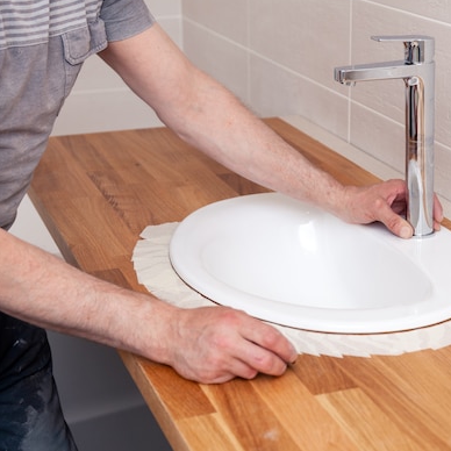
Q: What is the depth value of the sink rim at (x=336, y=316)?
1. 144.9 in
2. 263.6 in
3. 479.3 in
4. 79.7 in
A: 4
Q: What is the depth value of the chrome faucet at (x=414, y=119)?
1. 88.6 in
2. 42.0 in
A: 1
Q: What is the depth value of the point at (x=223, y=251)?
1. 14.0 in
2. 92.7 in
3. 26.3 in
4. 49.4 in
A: 2
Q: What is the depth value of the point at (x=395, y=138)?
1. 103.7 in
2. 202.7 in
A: 1
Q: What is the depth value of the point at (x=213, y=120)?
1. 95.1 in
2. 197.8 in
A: 1
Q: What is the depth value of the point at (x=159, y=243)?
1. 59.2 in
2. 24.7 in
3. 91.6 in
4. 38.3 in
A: 3
